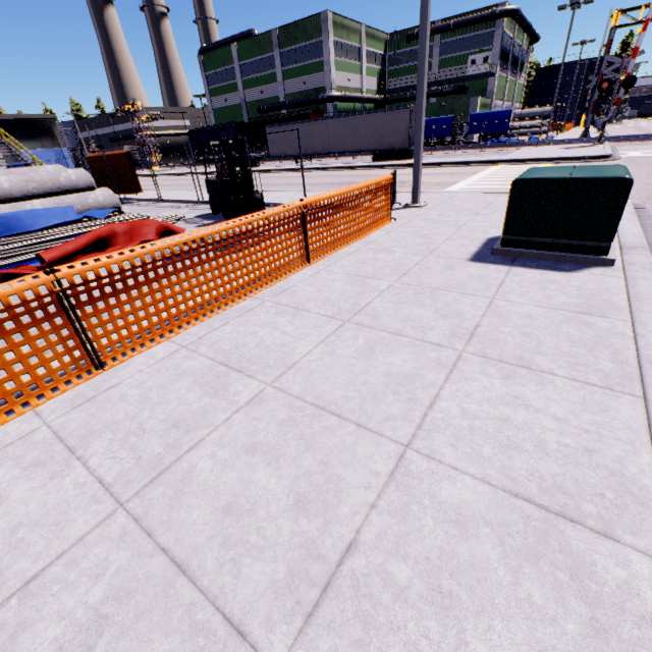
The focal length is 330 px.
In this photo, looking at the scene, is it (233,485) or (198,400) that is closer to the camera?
(233,485)

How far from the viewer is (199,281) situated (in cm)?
383

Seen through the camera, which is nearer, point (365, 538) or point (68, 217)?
point (365, 538)

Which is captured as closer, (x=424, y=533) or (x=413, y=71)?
(x=424, y=533)

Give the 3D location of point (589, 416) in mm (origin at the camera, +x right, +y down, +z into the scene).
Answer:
(1797, 615, 2225)

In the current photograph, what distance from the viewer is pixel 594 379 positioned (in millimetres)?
2529

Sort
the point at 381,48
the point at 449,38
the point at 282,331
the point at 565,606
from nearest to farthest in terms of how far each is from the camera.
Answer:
the point at 565,606 < the point at 282,331 < the point at 449,38 < the point at 381,48

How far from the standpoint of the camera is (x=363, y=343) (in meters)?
3.23

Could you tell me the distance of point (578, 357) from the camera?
109 inches

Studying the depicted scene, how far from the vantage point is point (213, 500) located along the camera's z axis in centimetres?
191

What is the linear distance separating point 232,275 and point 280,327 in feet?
6.87

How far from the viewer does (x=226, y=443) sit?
7.46 ft

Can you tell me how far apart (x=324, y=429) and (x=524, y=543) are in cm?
126

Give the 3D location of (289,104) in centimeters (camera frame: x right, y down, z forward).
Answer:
(-491, -3010, 4428)

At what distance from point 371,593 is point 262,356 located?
2117 millimetres

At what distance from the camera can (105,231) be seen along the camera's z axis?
773 cm

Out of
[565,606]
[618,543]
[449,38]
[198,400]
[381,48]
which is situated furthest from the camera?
[381,48]

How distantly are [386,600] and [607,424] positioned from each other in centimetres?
183

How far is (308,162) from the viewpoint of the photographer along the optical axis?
3772 centimetres

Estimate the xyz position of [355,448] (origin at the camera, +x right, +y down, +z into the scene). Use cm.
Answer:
(19, 81, 215)

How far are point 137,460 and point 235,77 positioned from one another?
62.0m

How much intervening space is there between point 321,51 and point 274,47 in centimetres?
750

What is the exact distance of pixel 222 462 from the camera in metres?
2.14
